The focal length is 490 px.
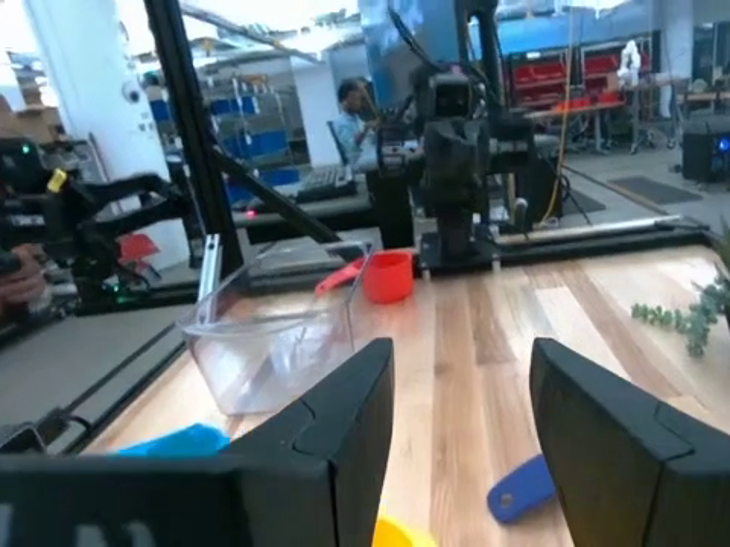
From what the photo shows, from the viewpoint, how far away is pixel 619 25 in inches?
159.93

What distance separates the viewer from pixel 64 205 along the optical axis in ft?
2.42

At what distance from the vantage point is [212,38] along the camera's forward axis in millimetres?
4522

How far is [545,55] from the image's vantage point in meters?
4.30

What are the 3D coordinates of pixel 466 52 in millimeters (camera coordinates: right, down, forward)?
(200, -435, 952)

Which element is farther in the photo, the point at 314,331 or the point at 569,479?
the point at 314,331

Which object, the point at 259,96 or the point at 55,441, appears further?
the point at 259,96

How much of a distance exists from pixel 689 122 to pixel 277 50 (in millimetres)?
3688

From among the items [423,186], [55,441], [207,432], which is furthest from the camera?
[423,186]

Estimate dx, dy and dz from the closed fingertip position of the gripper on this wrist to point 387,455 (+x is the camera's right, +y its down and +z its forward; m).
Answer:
(-0.018, 0.015, -0.014)

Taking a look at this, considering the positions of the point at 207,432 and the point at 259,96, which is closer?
the point at 207,432

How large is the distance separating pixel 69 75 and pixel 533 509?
426.4cm

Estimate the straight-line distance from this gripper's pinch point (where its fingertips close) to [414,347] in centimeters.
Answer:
44.4

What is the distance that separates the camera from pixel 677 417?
0.06 meters

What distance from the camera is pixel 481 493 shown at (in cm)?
32.5

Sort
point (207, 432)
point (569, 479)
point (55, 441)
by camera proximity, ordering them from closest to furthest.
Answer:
point (569, 479) < point (207, 432) < point (55, 441)

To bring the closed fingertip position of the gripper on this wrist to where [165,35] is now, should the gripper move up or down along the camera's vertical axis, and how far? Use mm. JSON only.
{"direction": "up", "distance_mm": 334}

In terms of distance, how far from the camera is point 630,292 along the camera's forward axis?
57.8cm

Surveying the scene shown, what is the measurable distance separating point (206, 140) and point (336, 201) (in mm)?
466

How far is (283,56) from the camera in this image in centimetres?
454.3

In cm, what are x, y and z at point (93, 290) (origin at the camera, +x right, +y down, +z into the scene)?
(-42.9, 2.8, 83.3)

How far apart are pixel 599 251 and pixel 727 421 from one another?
422 mm

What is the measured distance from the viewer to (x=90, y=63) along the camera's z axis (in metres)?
3.65

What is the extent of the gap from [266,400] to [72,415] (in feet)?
0.62

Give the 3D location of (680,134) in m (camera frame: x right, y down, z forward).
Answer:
(2.754, -1.218, 4.009)

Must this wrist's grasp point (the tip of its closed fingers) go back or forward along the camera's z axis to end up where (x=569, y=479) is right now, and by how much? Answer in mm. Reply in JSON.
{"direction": "back", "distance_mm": 27}

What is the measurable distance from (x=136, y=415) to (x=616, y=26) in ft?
16.03
